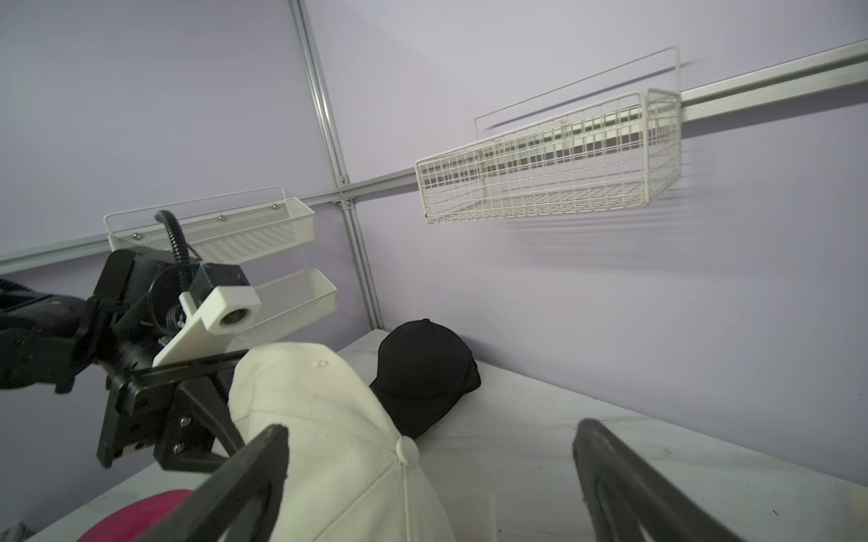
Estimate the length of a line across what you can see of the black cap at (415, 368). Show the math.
Physical size ≈ 16.9 cm
Edges: (388, 335), (450, 409)
Apparent size = sqrt((450 - 388)^2 + (409 - 335)^2) = 97 px
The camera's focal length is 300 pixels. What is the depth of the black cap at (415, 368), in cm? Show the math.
Distance = focal length * physical size / apparent size = 300 * 16.9 / 97 = 52.3 cm
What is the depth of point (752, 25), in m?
0.283
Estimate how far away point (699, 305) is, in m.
0.383
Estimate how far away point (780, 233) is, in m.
0.316
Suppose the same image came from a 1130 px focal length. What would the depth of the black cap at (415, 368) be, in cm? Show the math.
Distance = focal length * physical size / apparent size = 1130 * 16.9 / 97 = 196.9 cm
